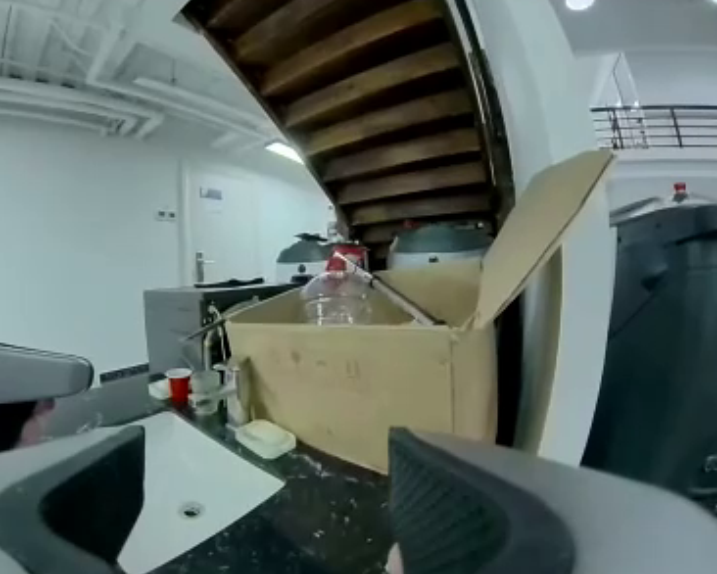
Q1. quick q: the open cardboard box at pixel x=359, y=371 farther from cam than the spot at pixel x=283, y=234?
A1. nope

